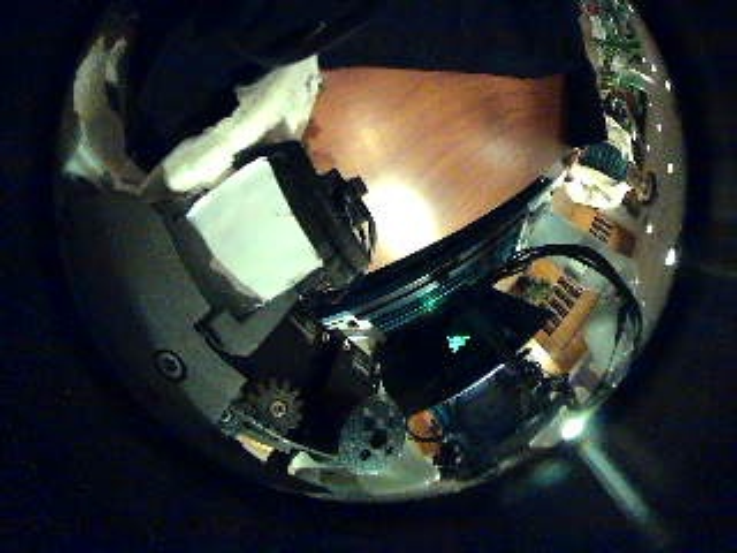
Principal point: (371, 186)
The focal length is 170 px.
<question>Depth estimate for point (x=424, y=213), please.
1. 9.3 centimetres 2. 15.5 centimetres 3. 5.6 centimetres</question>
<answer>1.</answer>
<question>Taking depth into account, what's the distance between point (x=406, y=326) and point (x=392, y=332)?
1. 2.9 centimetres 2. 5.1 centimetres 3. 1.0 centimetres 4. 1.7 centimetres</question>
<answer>1.</answer>
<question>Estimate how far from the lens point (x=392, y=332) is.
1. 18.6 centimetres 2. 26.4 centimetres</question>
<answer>2.</answer>
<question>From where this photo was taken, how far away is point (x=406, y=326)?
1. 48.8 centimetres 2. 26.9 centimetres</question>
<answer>2.</answer>
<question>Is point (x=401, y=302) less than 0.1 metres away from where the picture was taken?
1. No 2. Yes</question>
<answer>1.</answer>
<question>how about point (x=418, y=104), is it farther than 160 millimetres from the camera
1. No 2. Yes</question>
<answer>1.</answer>
